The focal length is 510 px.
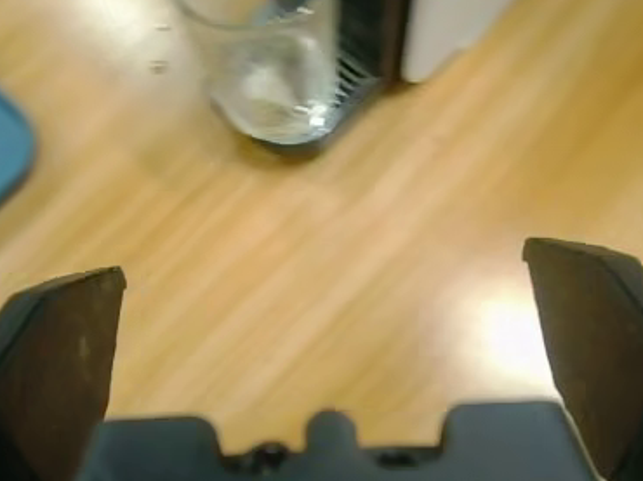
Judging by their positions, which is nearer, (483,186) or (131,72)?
(483,186)

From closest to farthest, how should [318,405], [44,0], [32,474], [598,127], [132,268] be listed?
[32,474] → [318,405] → [132,268] → [598,127] → [44,0]

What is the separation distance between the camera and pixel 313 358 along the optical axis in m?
0.275

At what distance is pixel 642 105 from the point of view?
32.7 cm

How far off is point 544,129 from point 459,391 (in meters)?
0.168

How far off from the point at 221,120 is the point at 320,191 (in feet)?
0.254

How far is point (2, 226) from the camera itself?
305 mm

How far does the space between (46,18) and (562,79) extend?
332 millimetres

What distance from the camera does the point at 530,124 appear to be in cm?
32.3

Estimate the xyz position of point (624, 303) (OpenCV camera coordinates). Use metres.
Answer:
(0.051, 0.010, 0.086)

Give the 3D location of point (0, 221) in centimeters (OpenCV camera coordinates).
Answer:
(-18.8, -1.1, 30.6)

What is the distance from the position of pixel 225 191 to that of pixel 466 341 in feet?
0.535

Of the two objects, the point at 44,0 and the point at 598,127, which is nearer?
the point at 598,127

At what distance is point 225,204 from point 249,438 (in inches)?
5.31

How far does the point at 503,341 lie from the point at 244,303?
0.144m

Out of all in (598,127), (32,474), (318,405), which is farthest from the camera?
(598,127)

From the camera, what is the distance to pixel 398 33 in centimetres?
28.7

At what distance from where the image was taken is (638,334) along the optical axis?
8.1 cm

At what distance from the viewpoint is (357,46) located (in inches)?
11.98

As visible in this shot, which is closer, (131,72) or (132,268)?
(132,268)

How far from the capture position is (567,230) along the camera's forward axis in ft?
0.979

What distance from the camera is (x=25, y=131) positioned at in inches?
12.75

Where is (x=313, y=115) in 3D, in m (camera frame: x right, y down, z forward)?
(-0.004, -0.067, 0.289)
